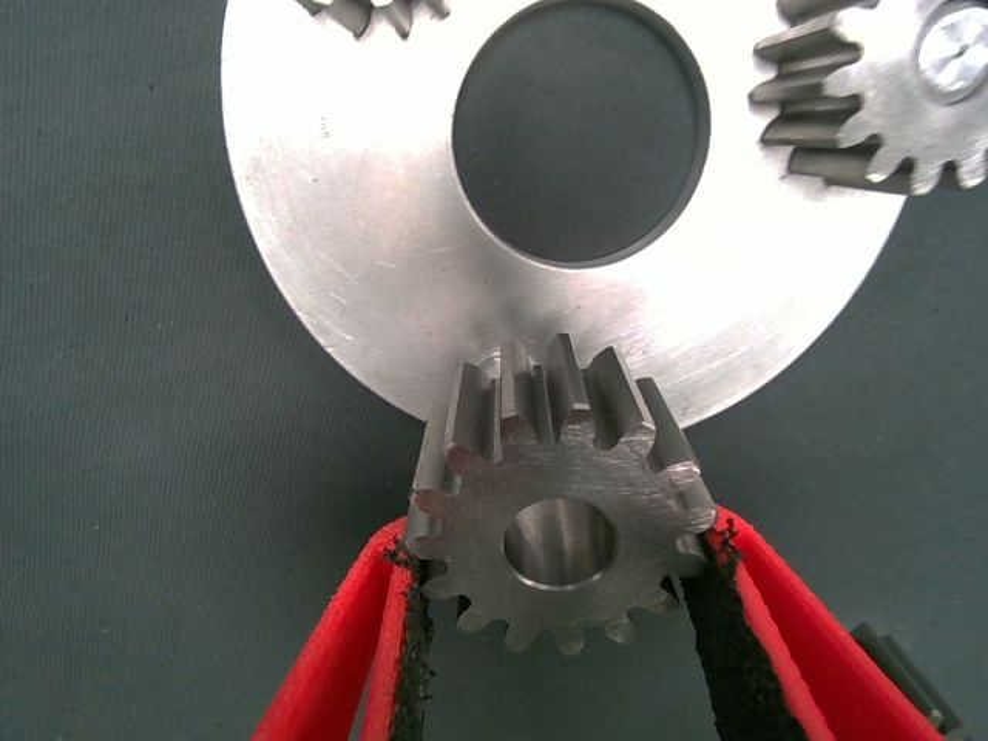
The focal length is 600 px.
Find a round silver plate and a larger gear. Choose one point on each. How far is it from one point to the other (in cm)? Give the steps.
Round silver plate: pixel (378, 250), depth ≈ 11.9 cm
Larger gear: pixel (558, 533), depth ≈ 8.6 cm
Offset in the image plane ≈ 5.8 cm
Depth offset = 11.9 - 8.6 = 3.3 cm
Distance = sqrt(offset in the image plane^2 + depth offset^2) = sqrt(5.8^2 + 3.3^2) = 6.7 cm
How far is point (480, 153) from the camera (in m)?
0.119
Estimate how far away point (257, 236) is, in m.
0.117
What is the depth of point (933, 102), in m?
0.088
